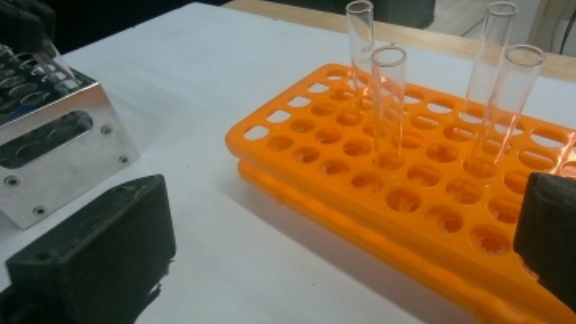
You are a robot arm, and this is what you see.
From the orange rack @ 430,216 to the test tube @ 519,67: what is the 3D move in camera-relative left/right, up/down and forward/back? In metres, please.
Right 0.026 m; up 0.063 m; back 0.033 m
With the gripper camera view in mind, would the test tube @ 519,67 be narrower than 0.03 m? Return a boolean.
True
